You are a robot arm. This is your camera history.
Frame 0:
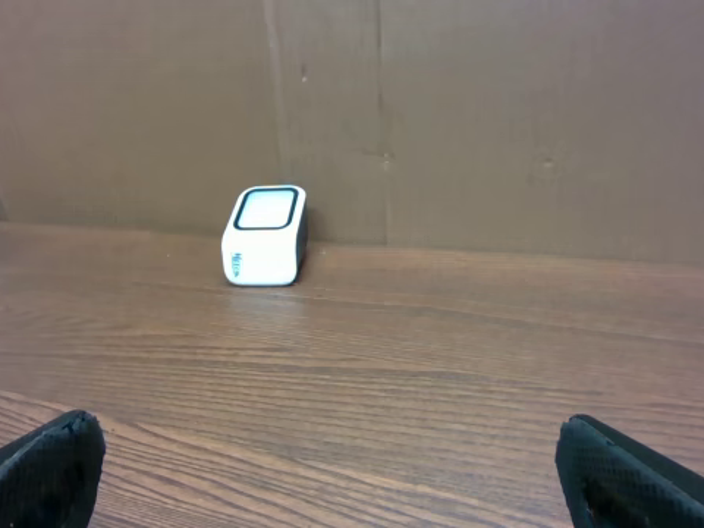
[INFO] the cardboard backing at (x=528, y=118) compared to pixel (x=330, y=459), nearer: Pixel (x=330, y=459)
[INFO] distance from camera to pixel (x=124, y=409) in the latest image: 380 mm
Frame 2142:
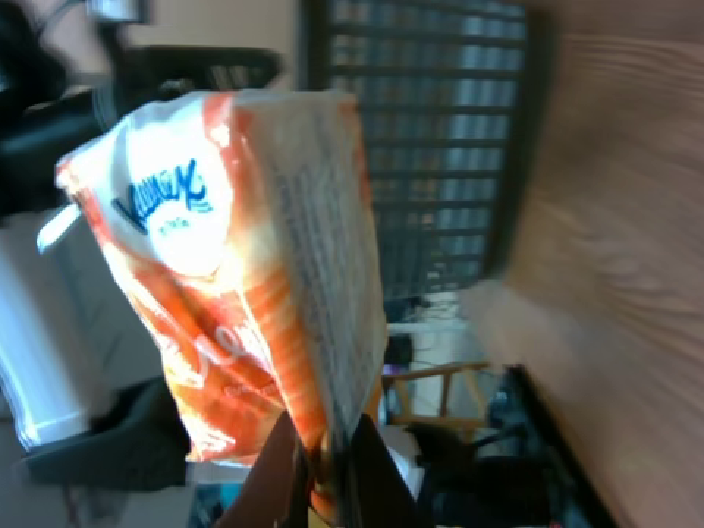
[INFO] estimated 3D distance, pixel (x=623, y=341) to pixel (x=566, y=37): 305 mm
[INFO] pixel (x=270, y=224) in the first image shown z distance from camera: 566 mm
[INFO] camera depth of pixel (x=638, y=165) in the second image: 383 mm
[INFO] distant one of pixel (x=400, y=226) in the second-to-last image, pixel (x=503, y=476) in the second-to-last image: Pixel (x=400, y=226) in the second-to-last image
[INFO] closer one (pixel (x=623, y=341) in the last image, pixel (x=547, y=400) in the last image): Pixel (x=623, y=341) in the last image
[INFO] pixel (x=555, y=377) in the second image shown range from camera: 497 mm
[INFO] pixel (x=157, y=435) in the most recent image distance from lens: 385 mm
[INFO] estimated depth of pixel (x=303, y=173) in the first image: 661 mm
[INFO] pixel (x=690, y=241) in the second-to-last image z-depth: 552 mm
